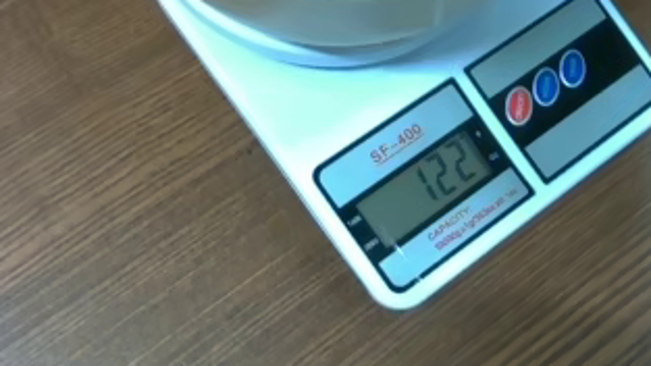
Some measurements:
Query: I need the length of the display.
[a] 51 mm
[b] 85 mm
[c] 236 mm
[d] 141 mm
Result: a
